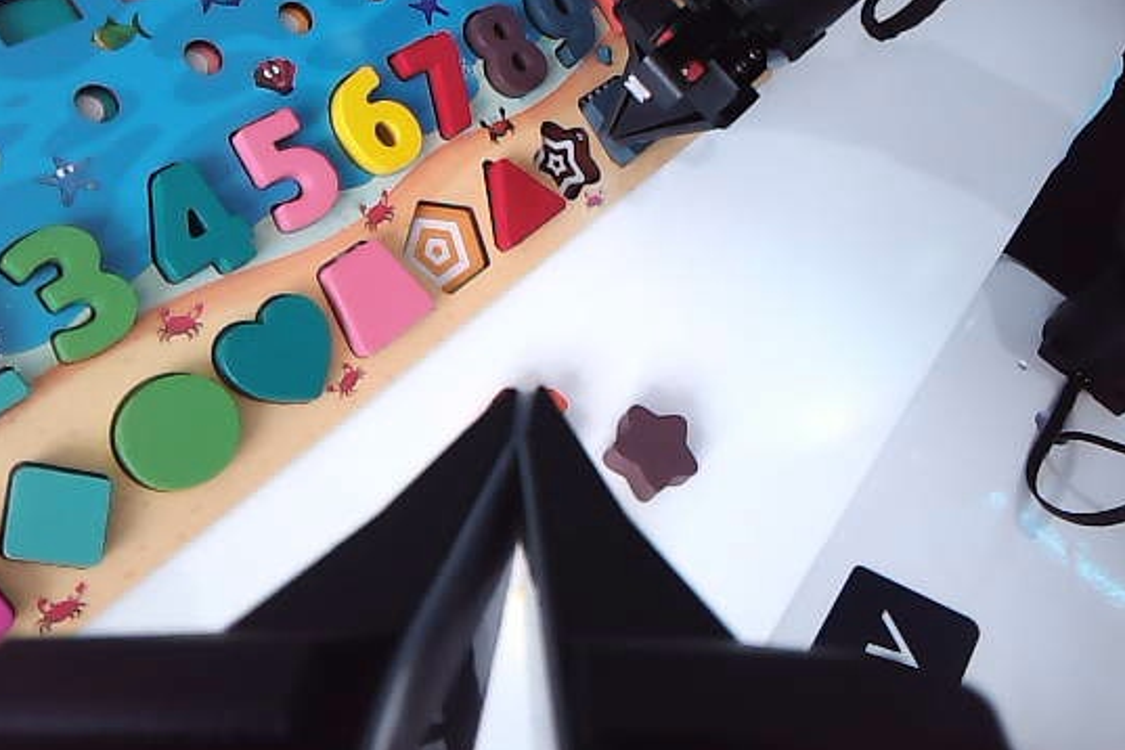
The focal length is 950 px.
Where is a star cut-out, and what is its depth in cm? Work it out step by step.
Position in the image: (650, 455)
Endpoints: (621, 417), (684, 481)
Size in the image = sqrt((684 - 621)^2 + (481 - 417)^2) = 90 px
Physical size: about 3.4 cm
Depth = focal length * physical size / size in the image = 950 * 3.4 / 90 = 35.9 cm
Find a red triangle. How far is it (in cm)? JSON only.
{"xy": [524, 204], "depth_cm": 40.3}
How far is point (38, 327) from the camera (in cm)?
27.8
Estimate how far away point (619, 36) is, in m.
0.472
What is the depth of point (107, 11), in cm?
31.6
